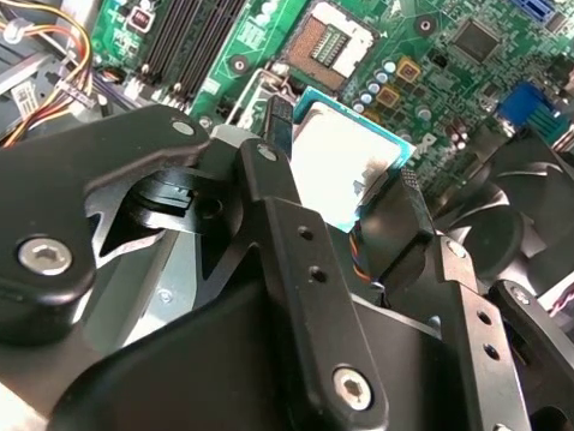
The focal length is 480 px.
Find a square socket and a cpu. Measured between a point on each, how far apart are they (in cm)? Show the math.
Square socket: pixel (328, 40), depth ≈ 26.3 cm
Cpu: pixel (344, 161), depth ≈ 14.4 cm
Difference in the image plane ≈ 7.8 cm
Depth difference = 26.3 - 14.4 = 11.9 cm
Total distance = sqrt(difference in the image plane^2 + depth difference^2) = sqrt(7.8^2 + 11.9^2) = 14.2 cm
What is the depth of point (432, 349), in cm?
9.0
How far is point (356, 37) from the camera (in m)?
0.26
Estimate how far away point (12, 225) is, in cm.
6.5
